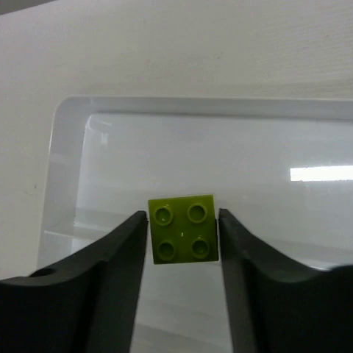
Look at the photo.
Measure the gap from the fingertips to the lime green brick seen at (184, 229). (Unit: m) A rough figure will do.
0.01
